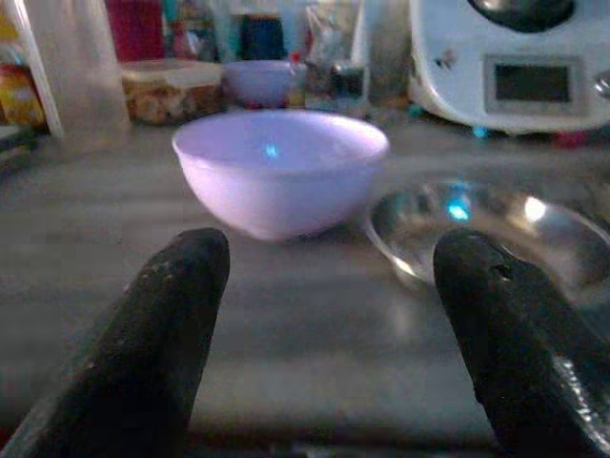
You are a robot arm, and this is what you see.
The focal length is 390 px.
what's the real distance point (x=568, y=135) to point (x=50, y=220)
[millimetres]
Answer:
Roughly 588 millimetres.
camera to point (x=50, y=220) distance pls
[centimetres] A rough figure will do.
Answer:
About 32 centimetres from the camera.
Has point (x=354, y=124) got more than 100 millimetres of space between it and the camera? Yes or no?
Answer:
Yes
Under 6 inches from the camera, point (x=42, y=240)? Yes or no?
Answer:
No
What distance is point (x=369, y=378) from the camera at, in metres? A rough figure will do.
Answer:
It's roughly 0.18 metres from the lens.
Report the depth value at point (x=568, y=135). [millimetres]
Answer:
Roughly 495 millimetres from the viewpoint.
